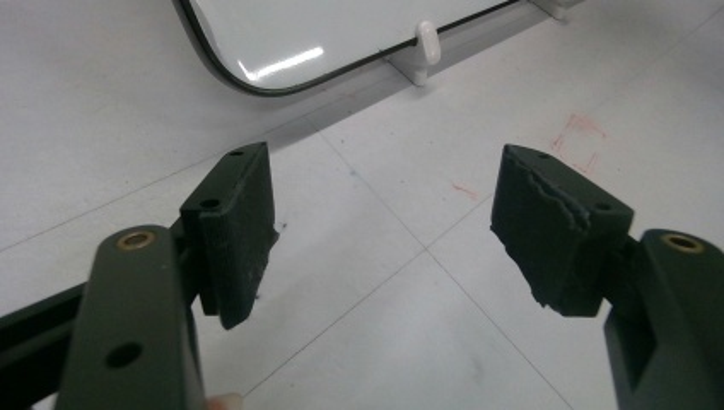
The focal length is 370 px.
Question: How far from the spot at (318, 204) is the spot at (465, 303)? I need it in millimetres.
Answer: 77mm.

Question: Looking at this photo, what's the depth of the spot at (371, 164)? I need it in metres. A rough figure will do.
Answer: 0.19m.

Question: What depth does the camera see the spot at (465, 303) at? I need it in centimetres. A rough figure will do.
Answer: 16cm.

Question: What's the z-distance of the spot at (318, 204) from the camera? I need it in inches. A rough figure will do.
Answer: 7in.

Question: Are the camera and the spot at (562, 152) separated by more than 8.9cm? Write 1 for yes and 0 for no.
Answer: 1

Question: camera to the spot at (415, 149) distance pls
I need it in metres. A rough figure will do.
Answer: 0.20m.

